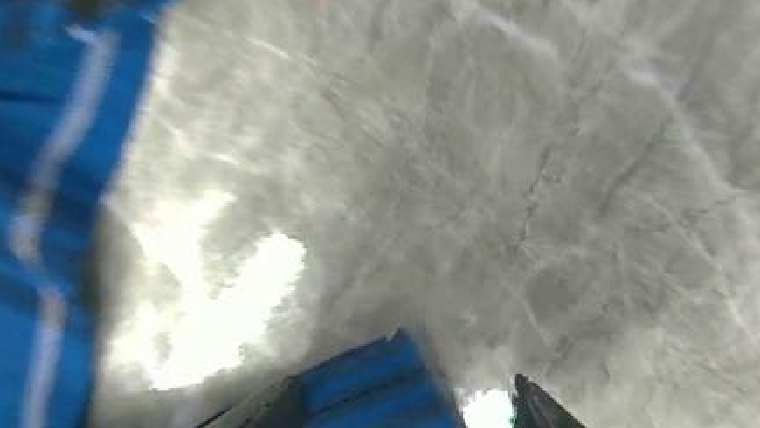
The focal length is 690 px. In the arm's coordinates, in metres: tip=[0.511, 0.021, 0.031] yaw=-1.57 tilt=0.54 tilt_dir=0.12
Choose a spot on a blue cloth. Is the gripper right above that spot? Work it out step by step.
Blue cloth: pixel (4, 30)
Going straight down, the gripper lands at: (405, 391)
Gap right in the picture ≈ -0.074 m
Gap up in the picture ≈ 0.075 m
Picture right, in the arm's axes = (cos(yaw), sin(yaw)) = (cos(-1.57), sin(-1.57)) = (0.001, -1.000)
Picture up, in the arm's axes = (-sin(yaw), cos(yaw)) = (1.000, 0.001)
Move = gap right × picture right + gap up × picture up = -0.074 × (0.001, -1.000) + 0.075 × (1.000, 0.001) = (0.075, 0.074) m
Goal = tip + move = (0.511, 0.021) + (0.075, 0.074) = (0.586, 0.095) m
Length of the move = √(0.075² + 0.074²) = 0.105 m
Lined up (within 0.02 m)? 0.105 ≥ 0.02, so no
